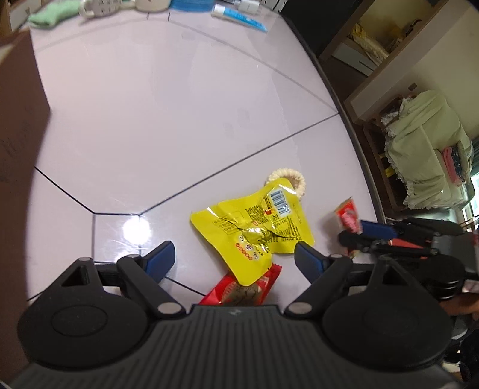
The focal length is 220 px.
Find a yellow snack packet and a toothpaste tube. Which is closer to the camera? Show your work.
Yellow snack packet: pixel (247, 229), depth ~ 20.1 cm
Toothpaste tube: pixel (220, 11), depth ~ 37.7 cm
Compare the depths: 20.1 < 37.7
Closer to the camera: yellow snack packet
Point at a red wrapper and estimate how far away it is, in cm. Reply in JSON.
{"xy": [228, 292], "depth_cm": 17.4}
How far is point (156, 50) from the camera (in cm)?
28.4
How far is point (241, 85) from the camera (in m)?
0.311
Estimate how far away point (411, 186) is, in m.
1.373
